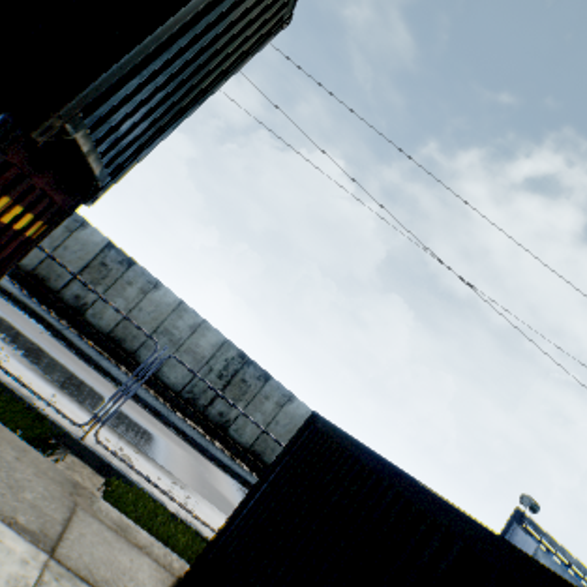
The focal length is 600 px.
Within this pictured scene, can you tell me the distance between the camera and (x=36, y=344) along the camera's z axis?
18.8m

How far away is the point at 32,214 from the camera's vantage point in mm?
5345

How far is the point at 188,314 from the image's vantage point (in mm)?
26096

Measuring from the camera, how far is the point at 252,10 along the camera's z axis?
528 centimetres

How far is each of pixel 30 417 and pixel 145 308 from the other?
561 inches

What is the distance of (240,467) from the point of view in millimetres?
25356

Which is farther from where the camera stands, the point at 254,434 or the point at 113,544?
the point at 254,434

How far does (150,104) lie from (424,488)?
166 inches

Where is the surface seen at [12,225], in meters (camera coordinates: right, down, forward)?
(-2.17, -0.59, 5.20)

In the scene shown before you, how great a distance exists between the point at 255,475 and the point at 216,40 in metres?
23.2

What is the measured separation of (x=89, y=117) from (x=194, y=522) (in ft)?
34.1

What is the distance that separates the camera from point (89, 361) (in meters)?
22.6

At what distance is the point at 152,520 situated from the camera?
11048 millimetres

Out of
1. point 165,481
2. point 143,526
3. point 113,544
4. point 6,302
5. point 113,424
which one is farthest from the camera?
point 6,302

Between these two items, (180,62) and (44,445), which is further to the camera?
(44,445)

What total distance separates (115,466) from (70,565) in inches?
197

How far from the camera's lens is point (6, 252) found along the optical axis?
18.5ft

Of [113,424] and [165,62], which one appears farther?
[113,424]

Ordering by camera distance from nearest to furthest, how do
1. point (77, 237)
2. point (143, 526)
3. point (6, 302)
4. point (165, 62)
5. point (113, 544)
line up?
point (165, 62) < point (113, 544) < point (143, 526) < point (6, 302) < point (77, 237)

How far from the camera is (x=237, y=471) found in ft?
77.7

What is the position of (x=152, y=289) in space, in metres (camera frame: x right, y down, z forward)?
(-5.43, -0.36, 25.88)

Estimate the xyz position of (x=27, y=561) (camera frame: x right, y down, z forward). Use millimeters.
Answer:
(-2602, 2662, 7023)

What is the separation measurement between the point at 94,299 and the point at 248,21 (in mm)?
21342
